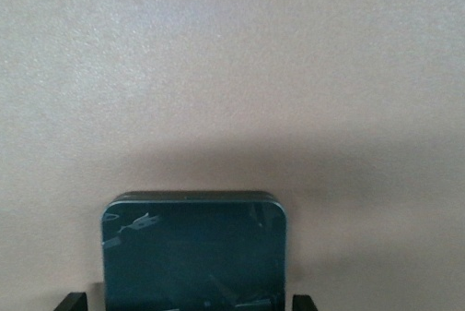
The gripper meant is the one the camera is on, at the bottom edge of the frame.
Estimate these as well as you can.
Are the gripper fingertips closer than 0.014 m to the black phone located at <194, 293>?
No.
